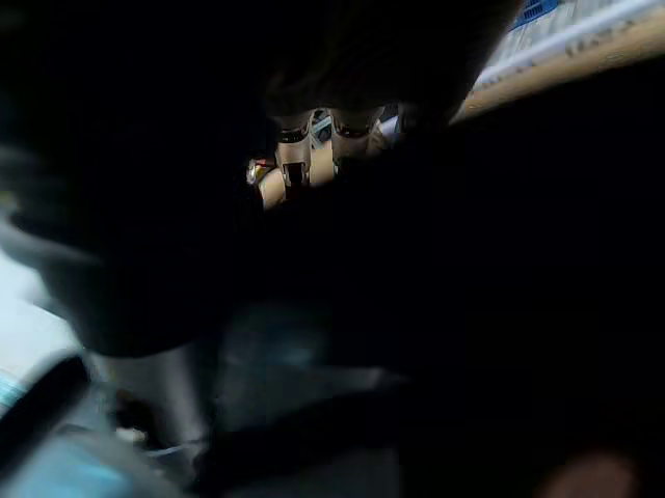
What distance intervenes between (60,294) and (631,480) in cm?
14.8

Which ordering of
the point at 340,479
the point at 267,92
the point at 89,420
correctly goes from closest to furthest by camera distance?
the point at 267,92 → the point at 340,479 → the point at 89,420

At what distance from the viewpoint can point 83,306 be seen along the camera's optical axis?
2.67 inches

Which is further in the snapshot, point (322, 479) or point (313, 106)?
point (322, 479)

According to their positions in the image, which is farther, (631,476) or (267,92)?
(631,476)

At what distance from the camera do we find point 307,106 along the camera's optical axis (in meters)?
0.061

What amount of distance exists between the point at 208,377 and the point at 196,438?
0.057 m

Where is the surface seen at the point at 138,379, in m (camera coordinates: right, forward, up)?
(-0.049, 0.085, -0.032)

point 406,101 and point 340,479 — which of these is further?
point 340,479

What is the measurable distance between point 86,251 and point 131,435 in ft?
0.282

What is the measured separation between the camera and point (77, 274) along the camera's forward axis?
6.1 cm

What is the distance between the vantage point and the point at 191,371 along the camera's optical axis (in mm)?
87

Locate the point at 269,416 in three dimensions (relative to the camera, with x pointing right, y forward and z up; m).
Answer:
(-0.020, 0.122, -0.060)

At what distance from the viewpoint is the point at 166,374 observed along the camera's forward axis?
0.084 meters

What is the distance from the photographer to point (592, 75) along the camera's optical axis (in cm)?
11.2

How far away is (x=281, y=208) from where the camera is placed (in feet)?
0.306

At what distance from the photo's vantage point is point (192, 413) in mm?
117

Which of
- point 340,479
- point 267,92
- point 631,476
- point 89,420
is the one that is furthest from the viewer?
point 89,420

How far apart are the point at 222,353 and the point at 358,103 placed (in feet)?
0.243

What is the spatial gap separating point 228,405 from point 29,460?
13.4cm

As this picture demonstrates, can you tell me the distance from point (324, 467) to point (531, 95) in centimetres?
15.0

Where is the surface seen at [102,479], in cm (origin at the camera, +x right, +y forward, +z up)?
(-9.8, 13.9, -9.8)

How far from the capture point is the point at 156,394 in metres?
0.090
